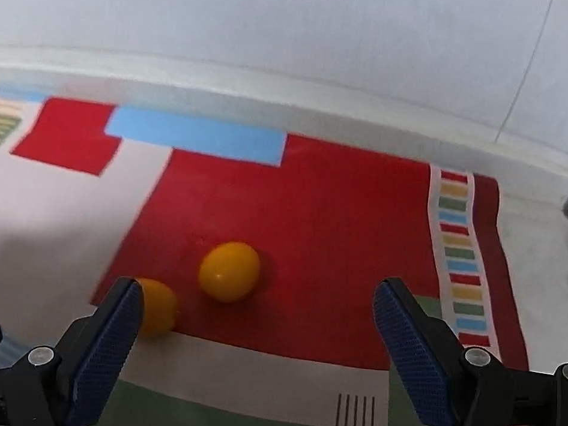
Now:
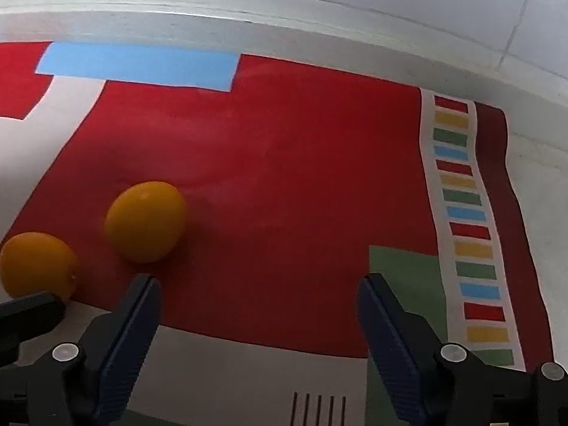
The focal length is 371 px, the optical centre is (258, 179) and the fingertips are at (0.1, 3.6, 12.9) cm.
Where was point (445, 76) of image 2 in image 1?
[449, 152]
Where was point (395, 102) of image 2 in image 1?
[410, 176]
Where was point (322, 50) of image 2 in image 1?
[351, 131]
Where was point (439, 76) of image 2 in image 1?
[445, 152]
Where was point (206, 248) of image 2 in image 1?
[269, 290]
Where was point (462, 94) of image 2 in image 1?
[463, 167]
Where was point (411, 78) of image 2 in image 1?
[422, 155]
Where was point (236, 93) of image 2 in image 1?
[285, 167]
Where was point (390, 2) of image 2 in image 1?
[407, 90]
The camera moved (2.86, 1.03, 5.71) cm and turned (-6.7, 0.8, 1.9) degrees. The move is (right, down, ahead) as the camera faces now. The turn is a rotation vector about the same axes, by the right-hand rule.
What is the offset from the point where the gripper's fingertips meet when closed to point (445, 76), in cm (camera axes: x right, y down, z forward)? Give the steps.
Same point in image 1: (449, 152)
Lens distortion: too large to triangulate
Estimated depth ≈ 24.3 cm
Right of the camera ≈ 13.8 cm
Down from the camera ≈ -7.6 cm
From the fingertips = (right, down, depth) − fingertips = (13.8, -7.6, 24.3) − (0.1, 3.6, 12.9) = (13.7, -11.2, 11.4) cm
Between the fingers? no
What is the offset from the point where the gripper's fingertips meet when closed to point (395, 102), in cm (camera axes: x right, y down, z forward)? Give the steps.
Same point in image 1: (410, 176)
Lens distortion: too large to triangulate
Estimated depth ≈ 23.1 cm
Right of the camera ≈ 9.1 cm
Down from the camera ≈ -5.1 cm
From the fingertips = (right, down, depth) − fingertips = (9.1, -5.1, 23.1) − (0.1, 3.6, 12.9) = (9.0, -8.7, 10.2) cm
Between the fingers? no
